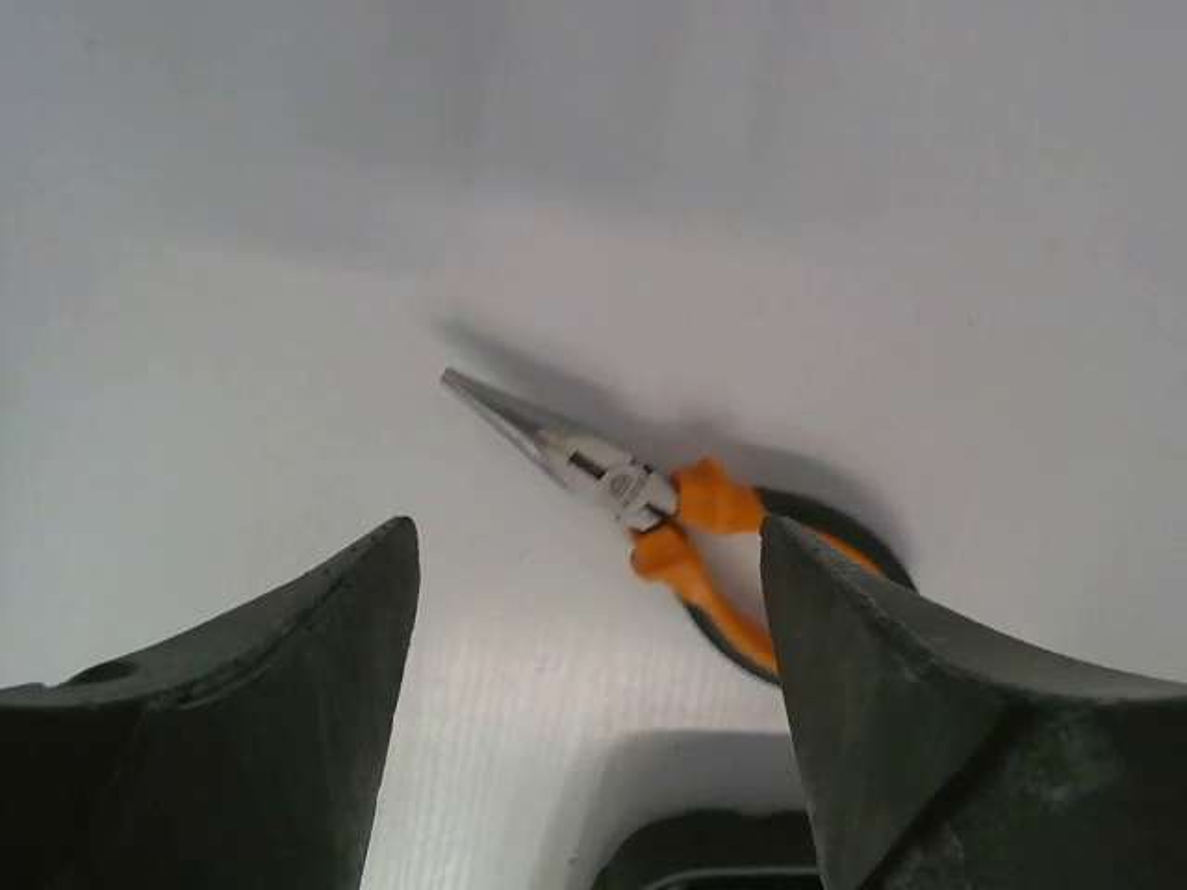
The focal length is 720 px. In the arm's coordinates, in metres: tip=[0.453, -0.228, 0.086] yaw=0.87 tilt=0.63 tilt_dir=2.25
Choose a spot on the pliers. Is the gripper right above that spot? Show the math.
Pliers: at (650, 501)
Where the gripper would land: (564, 462)
Gap right in the picture ≈ 0.024 m
Gap up in the picture ≈ -0.013 m
Picture right, in the arm's axes = (cos(yaw), sin(yaw)) = (cos(0.87), sin(0.87)) = (0.645, 0.764)
Picture up, in the arm's axes = (-sin(yaw), cos(yaw)) = (-0.764, 0.645)
Move = gap right × picture right + gap up × picture up = 0.024 × (0.645, 0.764) + (-0.013) × (-0.764, 0.645) = (0.025, 0.010) m
Target = tip + move = (0.453, -0.228) + (0.025, 0.010) = (0.478, -0.218) m
Length of the move = √(0.025² + 0.010²) = 0.027 m
Lined up (within 0.02 m)? 0.027 ≥ 0.02, so no
